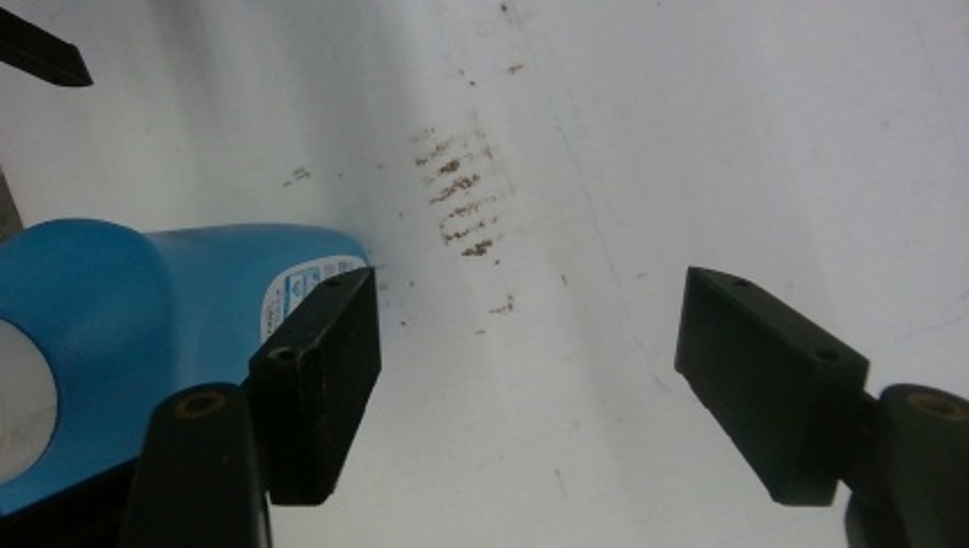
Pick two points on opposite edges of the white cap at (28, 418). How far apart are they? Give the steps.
Actual size ≈ 2.3 cm
Edge pixels: (28, 339), (28, 466)
Size in pixels = 466 − 339 = 127 px
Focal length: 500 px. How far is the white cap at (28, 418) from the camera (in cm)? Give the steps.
Depth = focal length × actual size ÷ size in pixels = 500 × 2.3 ÷ 127 = 9.1 cm
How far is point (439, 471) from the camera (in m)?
0.267
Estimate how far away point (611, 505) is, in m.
0.261
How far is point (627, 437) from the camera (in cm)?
25.9
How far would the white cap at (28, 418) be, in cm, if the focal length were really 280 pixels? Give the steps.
Depth = focal length × actual size ÷ size in pixels = 280 × 2.3 ÷ 127 = 5.1 cm
